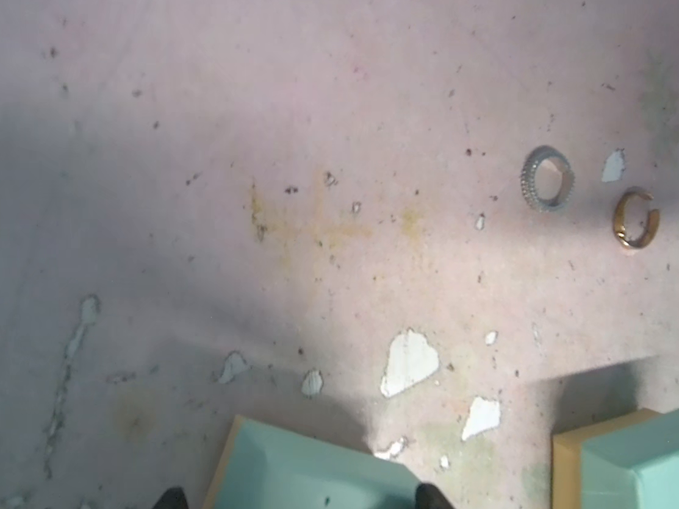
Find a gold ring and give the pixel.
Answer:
[635, 219]

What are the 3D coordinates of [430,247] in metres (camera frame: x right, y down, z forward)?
(0.026, -0.001, 0.125)

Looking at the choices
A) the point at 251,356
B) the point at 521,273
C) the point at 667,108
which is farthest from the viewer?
the point at 667,108

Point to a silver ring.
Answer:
(547, 179)

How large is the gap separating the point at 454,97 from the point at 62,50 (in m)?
0.10

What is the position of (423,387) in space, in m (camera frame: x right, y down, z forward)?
(0.025, 0.038, 0.128)

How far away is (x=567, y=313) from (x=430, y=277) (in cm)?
5.8

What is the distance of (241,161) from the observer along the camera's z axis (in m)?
0.10

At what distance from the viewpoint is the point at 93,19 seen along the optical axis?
8.4 cm

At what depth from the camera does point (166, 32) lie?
9.0 centimetres

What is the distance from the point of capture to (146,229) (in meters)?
0.09

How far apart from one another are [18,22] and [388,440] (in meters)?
0.13

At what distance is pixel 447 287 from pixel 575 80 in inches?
3.05

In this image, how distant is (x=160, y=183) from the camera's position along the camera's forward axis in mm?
92

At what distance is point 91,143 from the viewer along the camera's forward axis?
3.37 inches

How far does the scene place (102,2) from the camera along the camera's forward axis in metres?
0.08

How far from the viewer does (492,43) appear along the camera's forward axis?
0.13 meters

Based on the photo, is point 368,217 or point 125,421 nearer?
point 125,421
